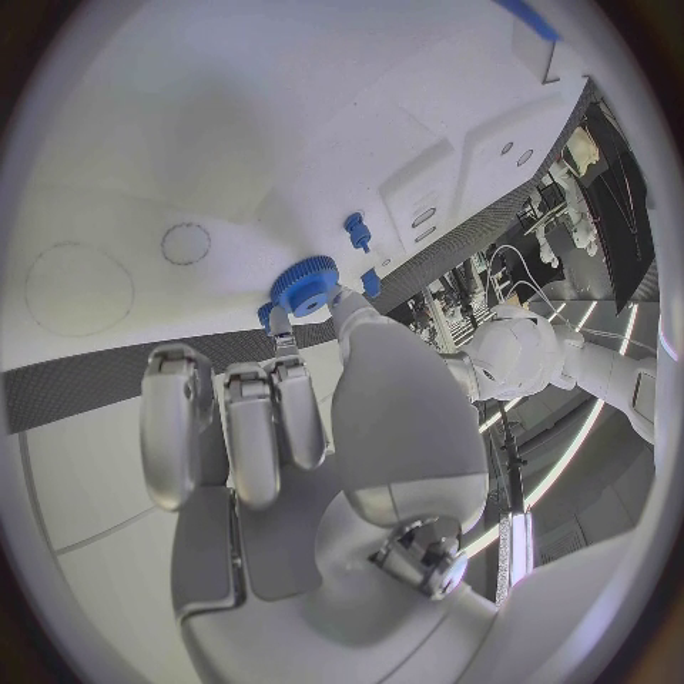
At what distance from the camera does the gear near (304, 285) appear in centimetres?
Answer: approximately 14.7cm
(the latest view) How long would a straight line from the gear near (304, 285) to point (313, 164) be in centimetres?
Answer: approximately 8.1cm
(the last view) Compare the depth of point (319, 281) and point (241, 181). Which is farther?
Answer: point (319, 281)
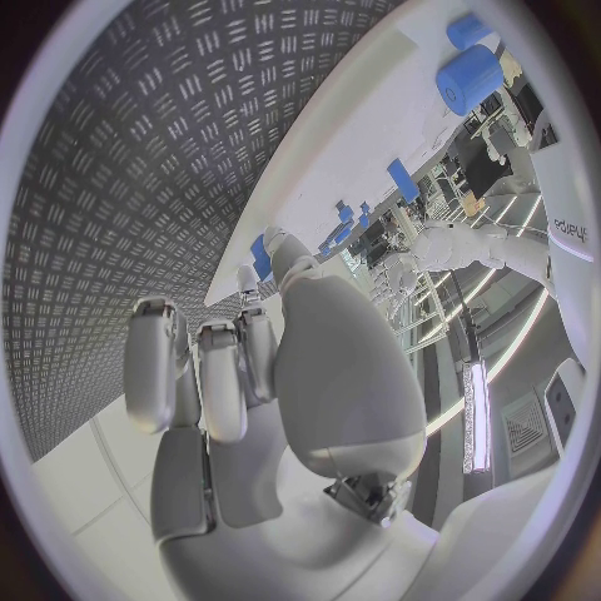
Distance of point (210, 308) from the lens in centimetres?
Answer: approximately 18.8cm
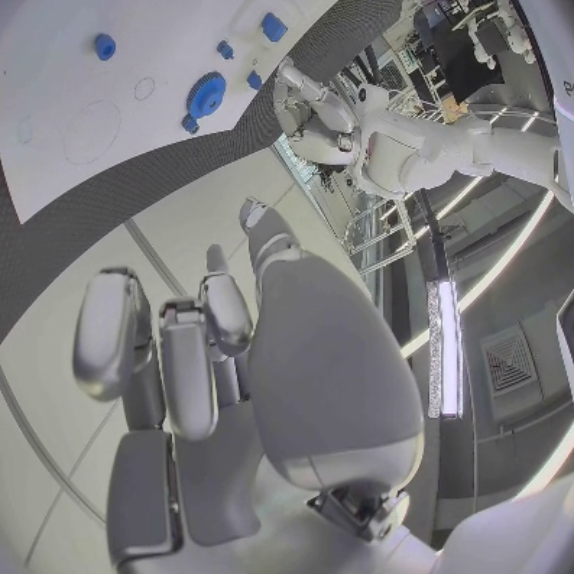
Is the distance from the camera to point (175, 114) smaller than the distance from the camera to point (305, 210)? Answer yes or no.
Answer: yes
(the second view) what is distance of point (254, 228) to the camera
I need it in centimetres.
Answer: approximately 10.4cm
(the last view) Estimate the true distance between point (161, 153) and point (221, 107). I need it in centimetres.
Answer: approximately 12.4cm
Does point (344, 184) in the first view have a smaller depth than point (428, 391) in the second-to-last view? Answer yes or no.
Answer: yes
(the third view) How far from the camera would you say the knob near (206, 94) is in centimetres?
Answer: approximately 19.6cm
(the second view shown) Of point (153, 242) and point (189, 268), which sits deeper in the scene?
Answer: point (189, 268)
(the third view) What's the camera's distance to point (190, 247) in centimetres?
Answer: approximately 98.9cm
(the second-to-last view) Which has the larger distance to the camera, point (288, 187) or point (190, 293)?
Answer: point (190, 293)
